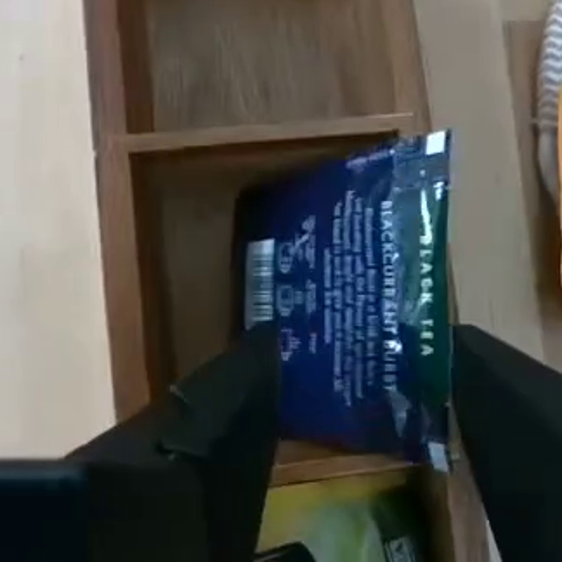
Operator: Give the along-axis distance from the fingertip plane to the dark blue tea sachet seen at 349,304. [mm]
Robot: about 19 millimeters
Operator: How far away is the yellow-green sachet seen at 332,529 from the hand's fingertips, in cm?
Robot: about 4.1 centimeters
